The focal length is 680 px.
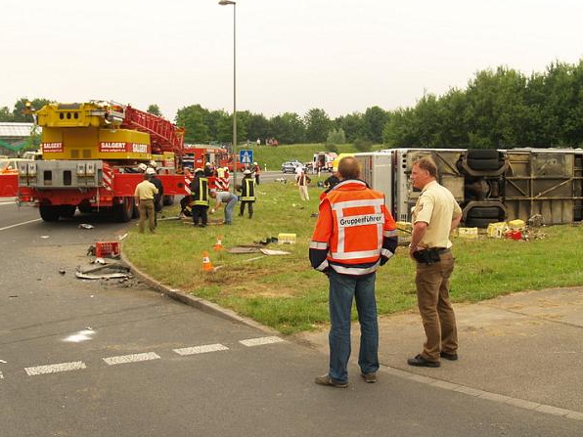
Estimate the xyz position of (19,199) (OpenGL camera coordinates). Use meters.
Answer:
(-7.07, 0.49, -17.89)

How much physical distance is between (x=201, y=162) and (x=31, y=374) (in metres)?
20.2

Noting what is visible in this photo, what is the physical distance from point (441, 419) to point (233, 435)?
1372 millimetres

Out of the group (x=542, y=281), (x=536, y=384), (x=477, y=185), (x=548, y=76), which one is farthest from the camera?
(x=548, y=76)

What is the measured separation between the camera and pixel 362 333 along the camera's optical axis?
212 inches

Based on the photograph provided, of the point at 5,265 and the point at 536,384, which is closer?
the point at 536,384

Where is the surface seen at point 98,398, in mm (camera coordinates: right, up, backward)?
(-1421, -1324, -5105)

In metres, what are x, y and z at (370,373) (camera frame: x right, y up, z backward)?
(0.62, -1.22, -5.34)

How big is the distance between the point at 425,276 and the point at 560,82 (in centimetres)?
4116

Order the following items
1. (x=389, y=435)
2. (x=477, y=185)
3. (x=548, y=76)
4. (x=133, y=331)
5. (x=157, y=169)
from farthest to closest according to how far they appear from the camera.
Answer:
(x=548, y=76) → (x=157, y=169) → (x=477, y=185) → (x=133, y=331) → (x=389, y=435)

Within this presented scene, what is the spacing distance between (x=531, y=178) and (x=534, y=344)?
11336 mm

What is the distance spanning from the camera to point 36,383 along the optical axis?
5.49 metres

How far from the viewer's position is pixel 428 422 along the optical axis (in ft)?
14.6

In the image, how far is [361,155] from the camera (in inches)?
664

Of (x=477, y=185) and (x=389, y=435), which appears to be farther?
(x=477, y=185)

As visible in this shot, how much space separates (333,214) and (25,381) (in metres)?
2.80

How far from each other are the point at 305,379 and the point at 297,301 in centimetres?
266

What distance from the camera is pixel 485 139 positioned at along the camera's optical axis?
147 feet

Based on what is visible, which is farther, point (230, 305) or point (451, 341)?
point (230, 305)

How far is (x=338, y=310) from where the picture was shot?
5225 millimetres

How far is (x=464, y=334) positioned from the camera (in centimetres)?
663

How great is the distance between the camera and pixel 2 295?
30.4 ft

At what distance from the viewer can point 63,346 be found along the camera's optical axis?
6.64m
